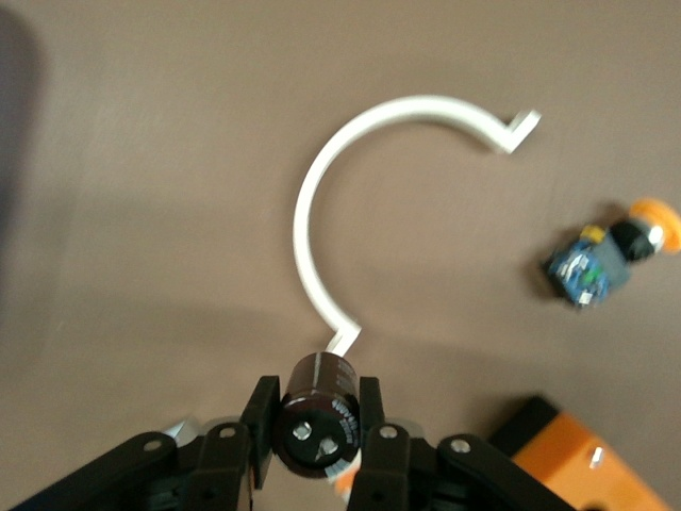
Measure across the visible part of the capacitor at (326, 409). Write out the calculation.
True size ≈ 4.7 cm
Edges: (304, 476), (343, 359)
Size in pixels = √((343 − 304)² + (476 − 359)²) = 123 px
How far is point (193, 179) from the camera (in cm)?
26.9
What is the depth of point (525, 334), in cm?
28.4
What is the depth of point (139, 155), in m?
0.267
